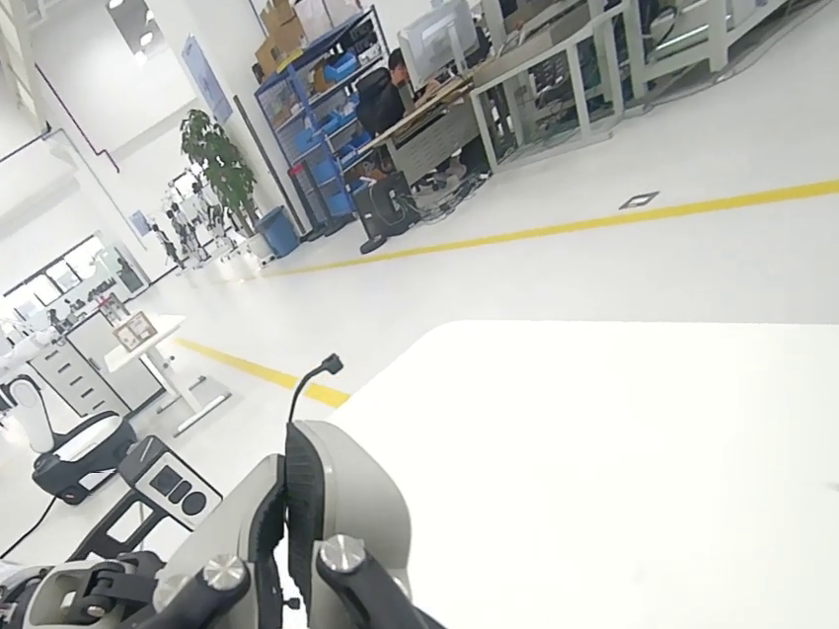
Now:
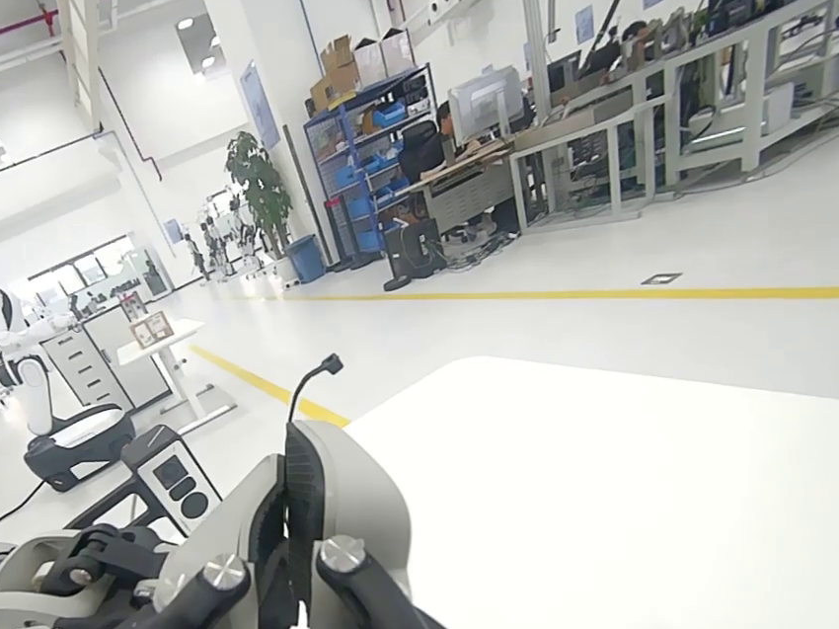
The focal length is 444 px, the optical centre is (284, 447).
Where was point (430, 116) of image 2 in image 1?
[383, 62]
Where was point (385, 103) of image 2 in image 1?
[334, 55]
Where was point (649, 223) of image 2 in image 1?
[621, 142]
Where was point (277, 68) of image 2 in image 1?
[218, 36]
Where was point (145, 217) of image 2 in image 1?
[109, 213]
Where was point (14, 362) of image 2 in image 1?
[5, 385]
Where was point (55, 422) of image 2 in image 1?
[56, 437]
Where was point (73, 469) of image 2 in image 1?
[82, 481]
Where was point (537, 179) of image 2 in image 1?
[501, 112]
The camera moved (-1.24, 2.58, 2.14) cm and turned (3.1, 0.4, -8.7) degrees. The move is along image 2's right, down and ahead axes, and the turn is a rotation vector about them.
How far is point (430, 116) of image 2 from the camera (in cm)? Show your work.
Same point in image 1: (383, 62)
Lens distortion: small
Corrected for the turn = (383, 62) rotated by (-3.1, -0.4, 8.7) degrees = (428, 121)
Parallax in y = 121 - 116 = 5 px, too small to triangulate
Depth ≈ 402.5 cm
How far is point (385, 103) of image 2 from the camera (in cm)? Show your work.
Same point in image 1: (334, 55)
Lens distortion: small
Corrected for the turn = (334, 55) rotated by (-3.1, -0.4, 8.7) degrees = (383, 107)
Parallax in y = 107 - 103 = 4 px, too small to triangulate
Depth ≈ 402.6 cm
